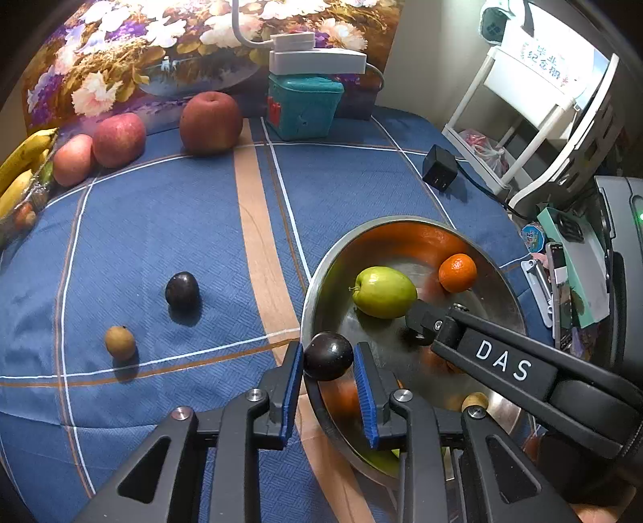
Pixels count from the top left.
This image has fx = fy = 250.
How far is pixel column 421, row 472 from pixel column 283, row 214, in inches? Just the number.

8.5

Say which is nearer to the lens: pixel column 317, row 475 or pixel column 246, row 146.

pixel column 317, row 475

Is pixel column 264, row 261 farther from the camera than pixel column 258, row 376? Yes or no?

Yes.

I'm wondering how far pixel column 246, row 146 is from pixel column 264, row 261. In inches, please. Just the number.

6.5

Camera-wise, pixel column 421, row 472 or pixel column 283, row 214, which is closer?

pixel column 421, row 472

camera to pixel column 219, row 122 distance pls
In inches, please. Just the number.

8.0

